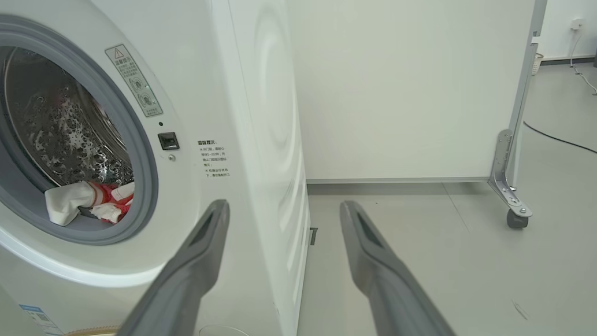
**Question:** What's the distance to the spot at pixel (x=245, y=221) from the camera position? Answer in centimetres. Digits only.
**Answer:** 33.0

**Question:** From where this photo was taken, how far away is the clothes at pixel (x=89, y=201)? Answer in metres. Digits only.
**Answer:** 0.444

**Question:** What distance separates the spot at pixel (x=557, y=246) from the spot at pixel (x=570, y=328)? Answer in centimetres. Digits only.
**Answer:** 24.5

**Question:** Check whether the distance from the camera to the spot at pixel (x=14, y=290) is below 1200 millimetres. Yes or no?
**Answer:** yes

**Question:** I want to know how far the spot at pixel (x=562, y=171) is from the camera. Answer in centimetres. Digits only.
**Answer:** 101.1

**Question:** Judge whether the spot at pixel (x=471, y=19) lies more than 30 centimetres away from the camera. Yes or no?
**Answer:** yes

